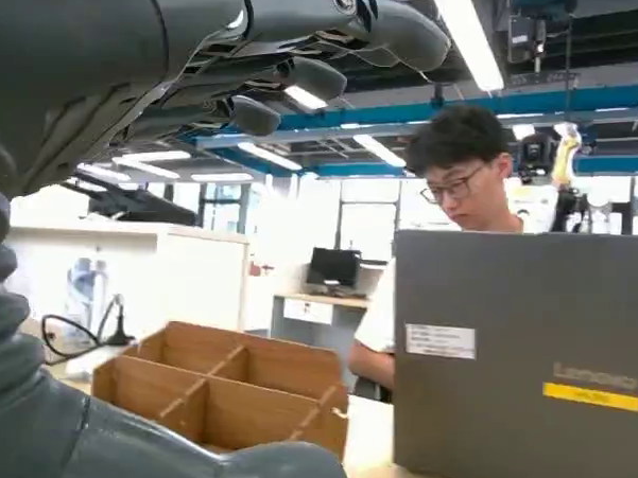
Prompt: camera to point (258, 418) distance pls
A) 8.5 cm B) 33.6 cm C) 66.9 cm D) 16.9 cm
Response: B

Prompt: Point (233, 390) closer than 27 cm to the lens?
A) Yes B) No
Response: B

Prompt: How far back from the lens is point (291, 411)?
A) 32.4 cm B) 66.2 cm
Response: A

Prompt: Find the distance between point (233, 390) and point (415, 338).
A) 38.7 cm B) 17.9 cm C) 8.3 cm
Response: B

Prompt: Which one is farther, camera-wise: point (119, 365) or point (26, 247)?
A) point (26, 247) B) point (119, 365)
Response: A

